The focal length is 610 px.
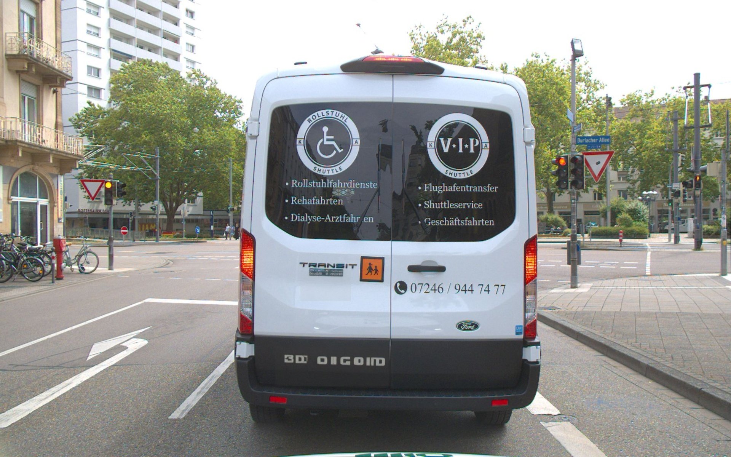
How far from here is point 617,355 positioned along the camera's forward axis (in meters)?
7.32

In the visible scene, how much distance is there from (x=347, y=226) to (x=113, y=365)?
14.5 feet

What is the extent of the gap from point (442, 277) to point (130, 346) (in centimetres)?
572

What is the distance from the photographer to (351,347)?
368 centimetres

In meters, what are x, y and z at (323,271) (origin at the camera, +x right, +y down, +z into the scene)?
(-0.29, 0.27, 3.79)

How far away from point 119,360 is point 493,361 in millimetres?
5073

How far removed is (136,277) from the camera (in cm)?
1914

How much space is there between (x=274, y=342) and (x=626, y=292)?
1143cm

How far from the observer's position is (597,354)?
7416mm

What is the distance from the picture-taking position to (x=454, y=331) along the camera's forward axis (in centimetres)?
370

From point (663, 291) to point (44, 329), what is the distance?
12.1 meters

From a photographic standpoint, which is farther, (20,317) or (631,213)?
(631,213)

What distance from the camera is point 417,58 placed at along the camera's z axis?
382 cm

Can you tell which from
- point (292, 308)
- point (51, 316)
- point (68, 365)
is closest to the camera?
point (292, 308)

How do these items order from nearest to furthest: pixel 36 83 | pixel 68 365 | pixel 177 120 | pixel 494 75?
1. pixel 494 75
2. pixel 68 365
3. pixel 36 83
4. pixel 177 120

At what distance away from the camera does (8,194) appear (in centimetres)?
2559

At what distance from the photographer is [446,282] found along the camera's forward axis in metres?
3.79

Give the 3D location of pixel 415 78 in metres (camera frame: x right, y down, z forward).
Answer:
(0.28, -0.89, 3.92)

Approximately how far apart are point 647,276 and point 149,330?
14218 mm

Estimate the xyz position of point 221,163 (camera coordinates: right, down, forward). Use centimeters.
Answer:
(-1853, -718, 7594)

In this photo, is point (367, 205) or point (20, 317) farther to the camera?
point (20, 317)

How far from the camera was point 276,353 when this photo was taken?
370 cm
